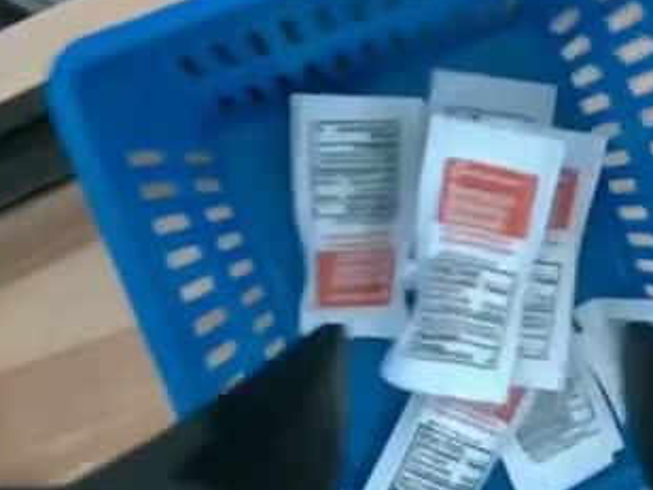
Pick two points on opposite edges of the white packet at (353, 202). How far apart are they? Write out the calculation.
True size ≈ 5.9 cm
Opposite edges: (349, 332), (357, 97)
Size in the image = √((357 - 349)² + (332 - 97)²) = 235 px
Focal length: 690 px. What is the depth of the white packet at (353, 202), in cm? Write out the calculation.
Distance from the camera = focal length · true size / size in the image = 690 · 5.9 / 235 = 17.3 cm
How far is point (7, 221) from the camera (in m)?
0.174
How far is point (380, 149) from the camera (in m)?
0.170
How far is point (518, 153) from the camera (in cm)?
14.8
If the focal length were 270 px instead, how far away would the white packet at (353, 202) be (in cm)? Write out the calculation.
Distance from the camera = focal length · true size / size in the image = 270 · 5.9 / 235 = 6.8 cm
